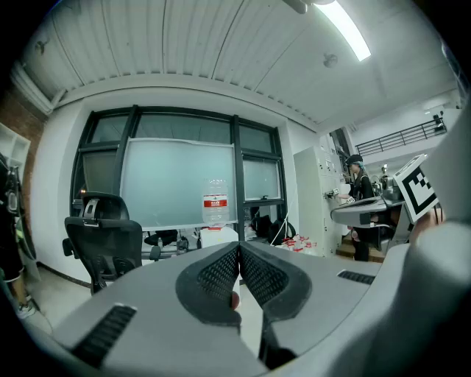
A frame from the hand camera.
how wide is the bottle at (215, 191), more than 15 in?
no
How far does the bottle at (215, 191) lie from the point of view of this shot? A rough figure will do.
about 89 cm
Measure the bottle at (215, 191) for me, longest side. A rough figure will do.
about 40 cm
